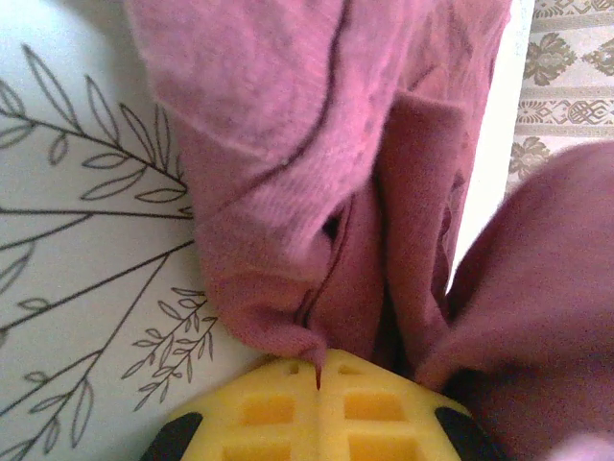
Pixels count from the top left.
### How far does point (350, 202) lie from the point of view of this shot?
7.5cm

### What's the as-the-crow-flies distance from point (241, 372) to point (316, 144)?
5.2cm

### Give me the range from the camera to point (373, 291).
9.1cm

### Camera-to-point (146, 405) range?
6.0cm

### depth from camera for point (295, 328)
7.7cm

